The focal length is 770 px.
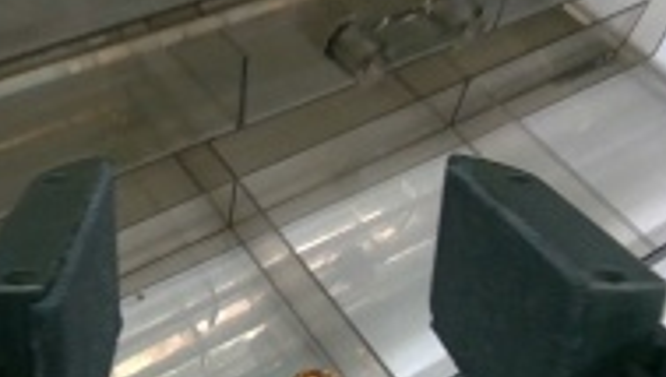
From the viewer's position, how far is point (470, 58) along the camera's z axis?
0.213 meters

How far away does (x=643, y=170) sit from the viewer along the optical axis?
22.6cm

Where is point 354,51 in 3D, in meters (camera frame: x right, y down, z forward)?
(0.004, -0.027, 0.159)

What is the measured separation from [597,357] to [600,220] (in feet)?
0.442

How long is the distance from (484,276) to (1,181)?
0.275ft

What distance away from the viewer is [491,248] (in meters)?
0.098

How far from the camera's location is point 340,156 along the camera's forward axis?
204 millimetres

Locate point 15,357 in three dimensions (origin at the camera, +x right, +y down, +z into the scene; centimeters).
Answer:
(-3.2, 1.7, 7.2)

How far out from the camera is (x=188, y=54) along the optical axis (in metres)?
0.138

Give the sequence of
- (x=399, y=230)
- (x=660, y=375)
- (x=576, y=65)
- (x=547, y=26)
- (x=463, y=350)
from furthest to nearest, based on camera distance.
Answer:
(x=576, y=65), (x=547, y=26), (x=399, y=230), (x=463, y=350), (x=660, y=375)

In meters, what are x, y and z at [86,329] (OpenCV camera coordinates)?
(-0.028, 0.016, 0.085)

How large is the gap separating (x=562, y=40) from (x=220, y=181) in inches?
4.46

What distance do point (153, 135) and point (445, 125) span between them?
3.92 inches

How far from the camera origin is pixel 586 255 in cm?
8.6

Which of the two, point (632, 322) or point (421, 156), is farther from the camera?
point (421, 156)

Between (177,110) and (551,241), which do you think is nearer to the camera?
(551,241)

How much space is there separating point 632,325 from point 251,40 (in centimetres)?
8.9

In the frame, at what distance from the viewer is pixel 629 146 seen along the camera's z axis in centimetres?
23.2

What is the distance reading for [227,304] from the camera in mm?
175

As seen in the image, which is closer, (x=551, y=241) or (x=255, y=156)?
(x=551, y=241)

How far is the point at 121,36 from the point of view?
12.6 centimetres

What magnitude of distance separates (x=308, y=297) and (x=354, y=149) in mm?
46

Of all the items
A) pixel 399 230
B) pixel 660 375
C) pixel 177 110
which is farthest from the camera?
pixel 399 230
